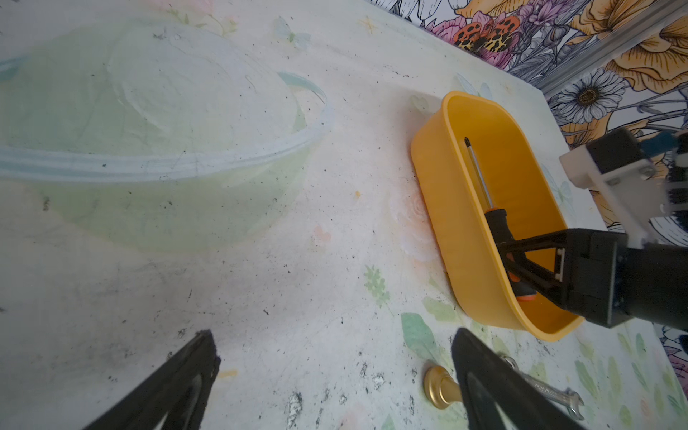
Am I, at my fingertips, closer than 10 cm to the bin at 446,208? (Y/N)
N
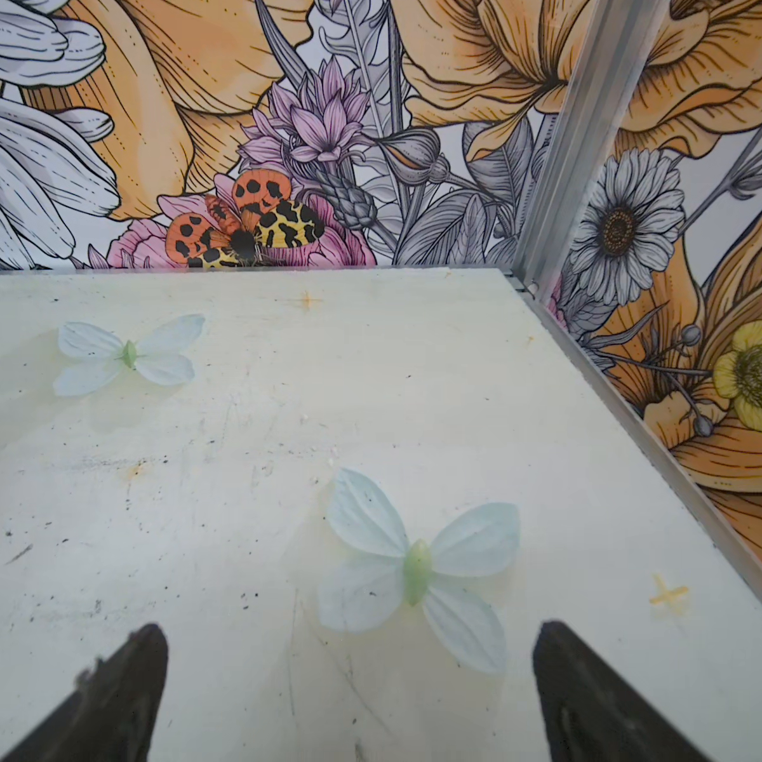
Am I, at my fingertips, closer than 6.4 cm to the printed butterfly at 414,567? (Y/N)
N
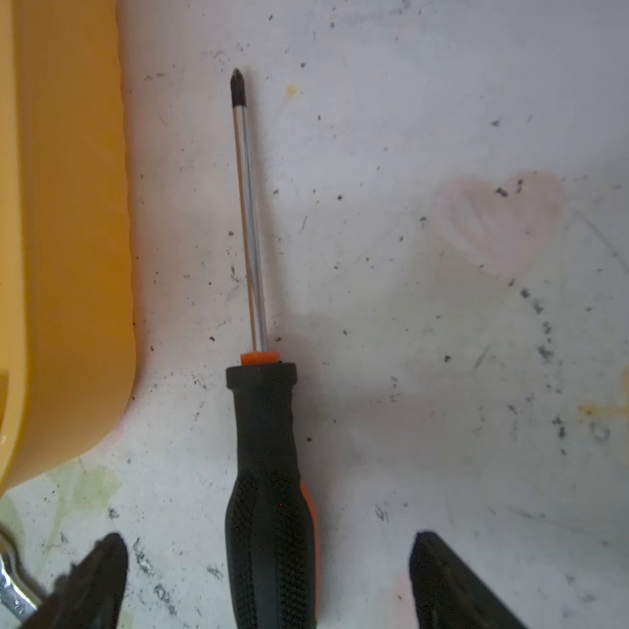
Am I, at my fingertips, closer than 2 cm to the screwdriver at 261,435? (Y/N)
N
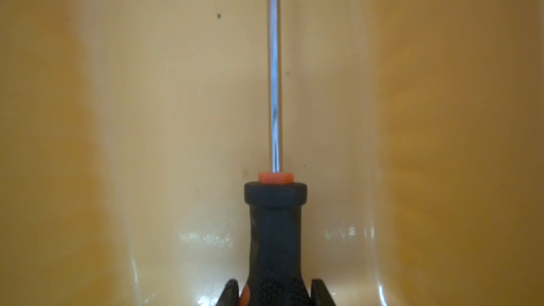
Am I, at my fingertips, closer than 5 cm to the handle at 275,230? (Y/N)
Y
